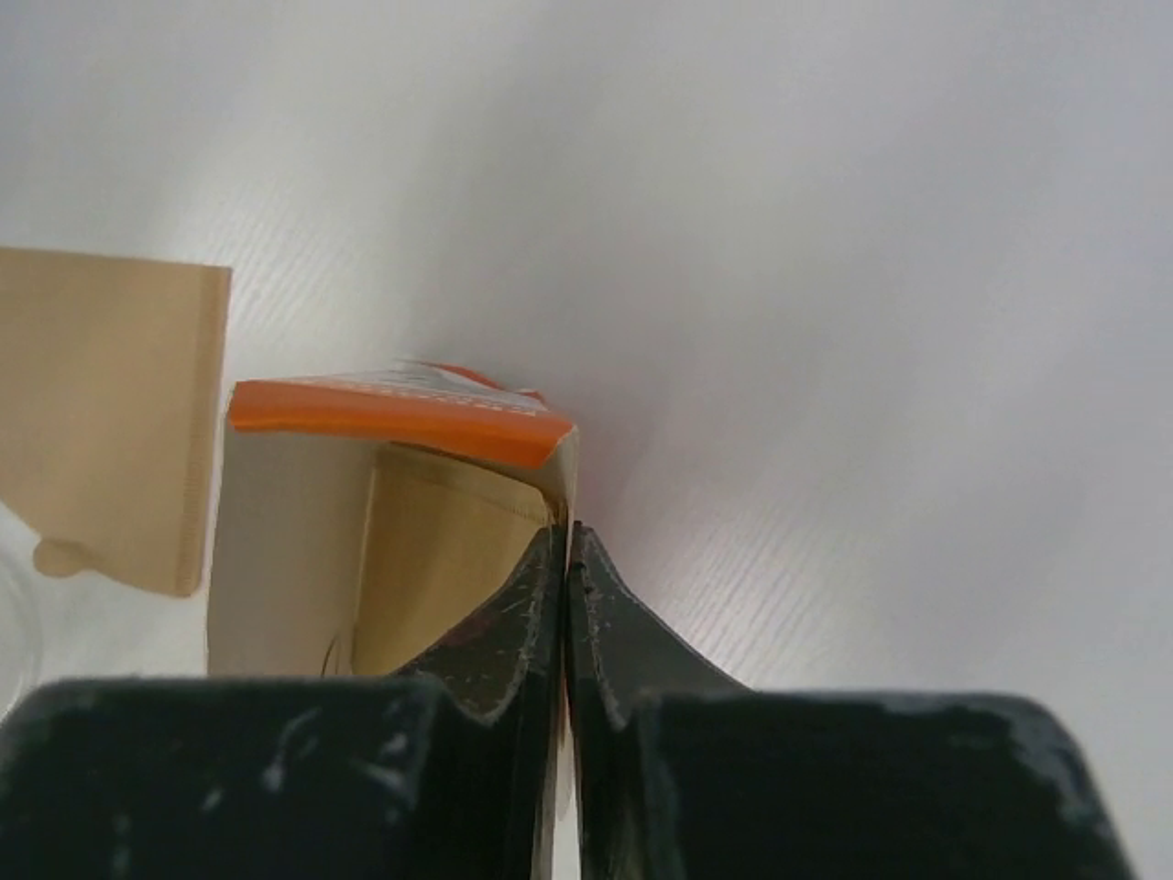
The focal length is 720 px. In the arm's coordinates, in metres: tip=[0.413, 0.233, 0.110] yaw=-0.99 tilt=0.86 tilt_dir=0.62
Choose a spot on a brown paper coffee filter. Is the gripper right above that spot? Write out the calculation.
Brown paper coffee filter: at (112, 343)
Spot straight below the gripper: (584, 503)
Error right in the picture ~ -0.162 m
Error up in the picture ~ 0.052 m
Picture right, in the arm's axes = (cos(yaw), sin(yaw)) = (cos(-0.99), sin(-0.99)) = (0.549, -0.836)
Picture up, in the arm's axes = (-sin(yaw), cos(yaw)) = (0.836, 0.549)
Move = error right * picture right + error up * picture up = -0.162 * (0.549, -0.836) + 0.052 * (0.836, 0.549) = (-0.045, 0.164) m
New position = tip + move = (0.413, 0.233) + (-0.045, 0.164) = (0.368, 0.397) m
Distance to move = sqrt((-0.045)**2 + 0.164**2) = 0.170 m
Lined up (within 0.02 m)? 0.170 >= 0.02, so no
